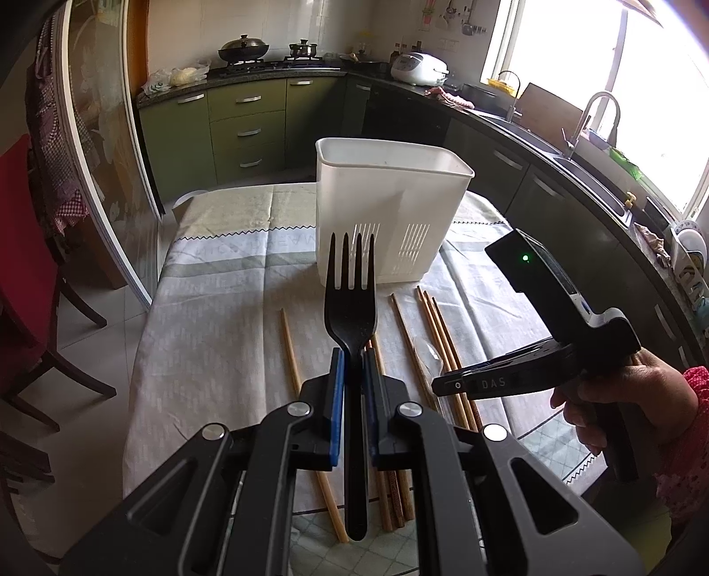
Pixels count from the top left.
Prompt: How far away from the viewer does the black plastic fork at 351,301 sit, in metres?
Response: about 0.131 metres

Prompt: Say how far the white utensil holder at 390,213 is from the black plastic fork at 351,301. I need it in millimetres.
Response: about 140 millimetres

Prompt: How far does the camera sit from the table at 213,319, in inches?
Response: about 10.7 inches

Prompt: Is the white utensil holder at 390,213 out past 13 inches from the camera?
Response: no

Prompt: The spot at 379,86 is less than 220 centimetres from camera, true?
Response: yes

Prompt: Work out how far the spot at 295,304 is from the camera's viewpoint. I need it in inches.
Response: about 11.8 inches

